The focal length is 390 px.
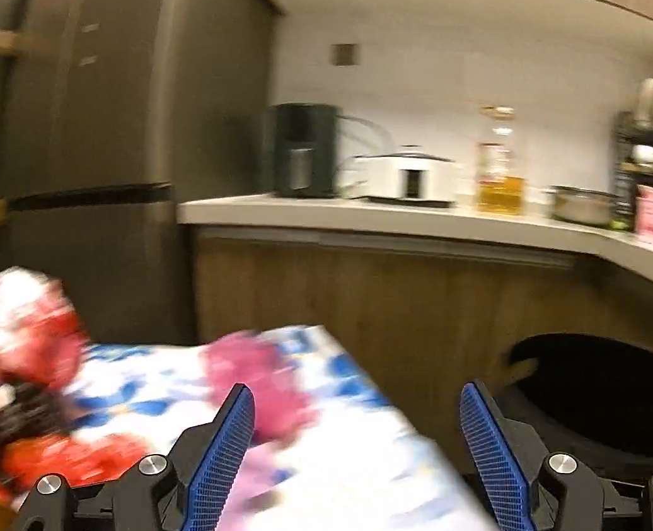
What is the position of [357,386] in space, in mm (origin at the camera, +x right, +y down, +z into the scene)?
(31, 125, 384)

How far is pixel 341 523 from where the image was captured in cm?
20.2

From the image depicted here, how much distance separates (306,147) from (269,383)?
3.115 feet

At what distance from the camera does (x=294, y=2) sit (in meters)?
1.157

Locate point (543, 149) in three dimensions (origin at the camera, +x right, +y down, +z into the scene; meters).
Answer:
(0.762, -0.431, 1.176)

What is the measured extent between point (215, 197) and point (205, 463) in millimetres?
1037

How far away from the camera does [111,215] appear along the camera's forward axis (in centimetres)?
80.4

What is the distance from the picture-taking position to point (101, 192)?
799 millimetres

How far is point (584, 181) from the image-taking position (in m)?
1.161

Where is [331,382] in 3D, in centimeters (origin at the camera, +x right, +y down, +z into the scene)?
(0.5, 12.4, 39.5)

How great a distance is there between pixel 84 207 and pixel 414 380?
0.920m

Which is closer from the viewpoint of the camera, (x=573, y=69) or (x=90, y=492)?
(x=90, y=492)

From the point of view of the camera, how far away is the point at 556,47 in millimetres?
1075

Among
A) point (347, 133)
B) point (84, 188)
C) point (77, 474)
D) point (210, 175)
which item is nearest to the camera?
point (77, 474)

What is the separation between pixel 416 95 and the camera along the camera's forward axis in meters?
1.242

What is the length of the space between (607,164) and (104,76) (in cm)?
162.9

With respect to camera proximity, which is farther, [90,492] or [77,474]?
[77,474]

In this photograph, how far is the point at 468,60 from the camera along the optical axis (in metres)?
1.175

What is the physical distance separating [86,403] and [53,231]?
0.802m

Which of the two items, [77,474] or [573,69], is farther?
[573,69]

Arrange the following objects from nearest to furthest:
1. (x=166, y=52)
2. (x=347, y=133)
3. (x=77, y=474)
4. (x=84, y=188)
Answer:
1. (x=77, y=474)
2. (x=166, y=52)
3. (x=84, y=188)
4. (x=347, y=133)

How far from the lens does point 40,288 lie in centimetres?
24.5

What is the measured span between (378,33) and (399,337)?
3.565 ft
